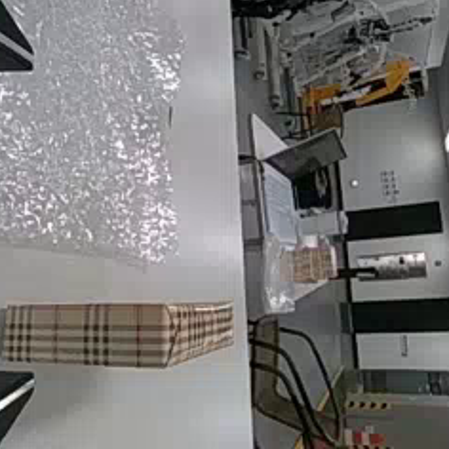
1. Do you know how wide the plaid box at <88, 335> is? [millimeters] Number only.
31
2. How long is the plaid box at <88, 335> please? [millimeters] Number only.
142
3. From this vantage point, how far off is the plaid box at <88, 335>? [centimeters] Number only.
21.4
